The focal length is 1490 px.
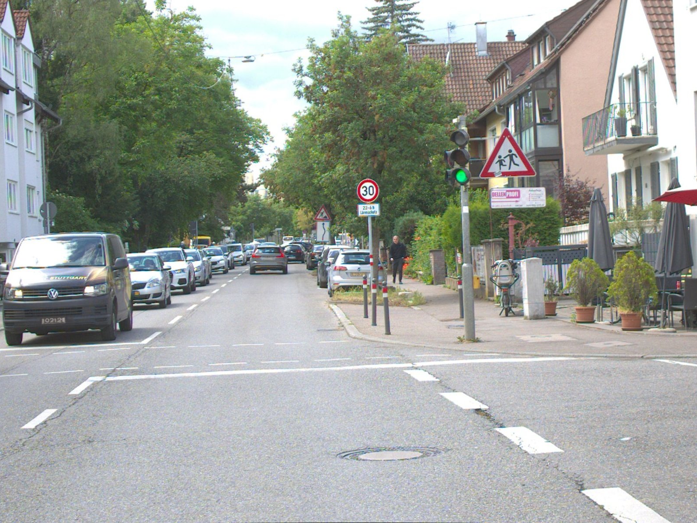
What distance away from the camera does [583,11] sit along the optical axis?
183ft

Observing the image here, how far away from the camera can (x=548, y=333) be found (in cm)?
2537

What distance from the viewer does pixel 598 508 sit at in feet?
28.4

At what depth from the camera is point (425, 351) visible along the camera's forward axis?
2188 centimetres

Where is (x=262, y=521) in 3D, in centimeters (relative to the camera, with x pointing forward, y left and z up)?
(844, 49, -146)

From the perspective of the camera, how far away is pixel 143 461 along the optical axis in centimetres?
1090

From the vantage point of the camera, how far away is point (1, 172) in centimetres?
5520

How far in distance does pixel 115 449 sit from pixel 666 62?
3067 cm

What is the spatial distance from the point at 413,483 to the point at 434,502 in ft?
2.44

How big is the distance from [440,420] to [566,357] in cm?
741

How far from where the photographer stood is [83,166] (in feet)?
244

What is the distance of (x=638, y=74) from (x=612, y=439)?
109 feet

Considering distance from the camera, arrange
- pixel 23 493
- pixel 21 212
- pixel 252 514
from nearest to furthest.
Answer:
pixel 252 514 < pixel 23 493 < pixel 21 212

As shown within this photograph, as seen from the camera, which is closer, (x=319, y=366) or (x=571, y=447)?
(x=571, y=447)

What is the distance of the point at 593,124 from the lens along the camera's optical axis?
51.7 meters

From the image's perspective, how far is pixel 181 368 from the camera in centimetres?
1991

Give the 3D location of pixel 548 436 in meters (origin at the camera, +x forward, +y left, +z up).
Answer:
(11.61, -1.55, -1.35)

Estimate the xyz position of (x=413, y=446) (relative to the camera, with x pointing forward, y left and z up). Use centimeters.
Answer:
(1138, -50, -140)

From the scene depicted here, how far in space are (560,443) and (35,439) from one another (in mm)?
4431

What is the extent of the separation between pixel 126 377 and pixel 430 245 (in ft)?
146

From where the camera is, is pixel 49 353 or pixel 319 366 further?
pixel 49 353

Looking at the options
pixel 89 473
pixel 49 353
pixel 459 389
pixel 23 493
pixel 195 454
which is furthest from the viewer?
pixel 49 353

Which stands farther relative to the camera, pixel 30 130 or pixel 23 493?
pixel 30 130
